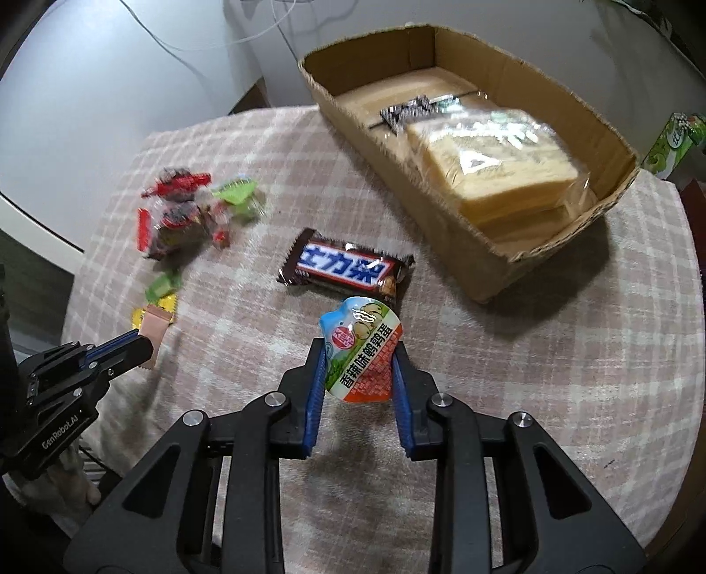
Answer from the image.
- For this image, determine the depth of the surface at (185, 324). No need to be exact.
- 18 cm
- Which is the closer of the two, the surface at (136, 191) or the surface at (577, 320)?
- the surface at (577, 320)
- How far is the surface at (324, 113) from me, looking through this camera? No need to be exact.
- 22 cm
